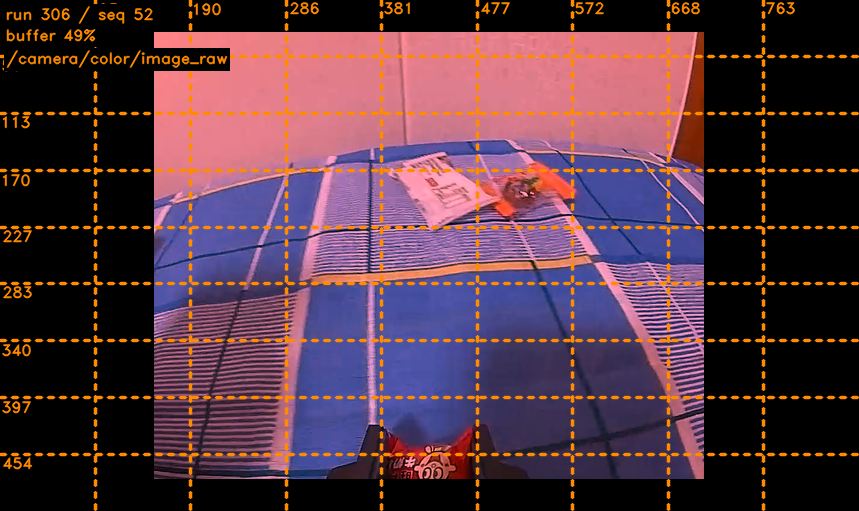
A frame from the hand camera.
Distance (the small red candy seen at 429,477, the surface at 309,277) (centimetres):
14.5
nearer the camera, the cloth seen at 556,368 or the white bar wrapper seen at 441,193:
cloth
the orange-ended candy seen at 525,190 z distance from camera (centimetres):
24.9
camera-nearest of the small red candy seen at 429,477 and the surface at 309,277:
small red candy seen at 429,477
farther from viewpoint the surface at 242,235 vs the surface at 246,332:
surface at 242,235
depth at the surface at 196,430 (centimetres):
13.0
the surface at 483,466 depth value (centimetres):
8.1
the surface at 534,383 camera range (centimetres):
14.8
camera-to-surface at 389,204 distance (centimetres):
26.6
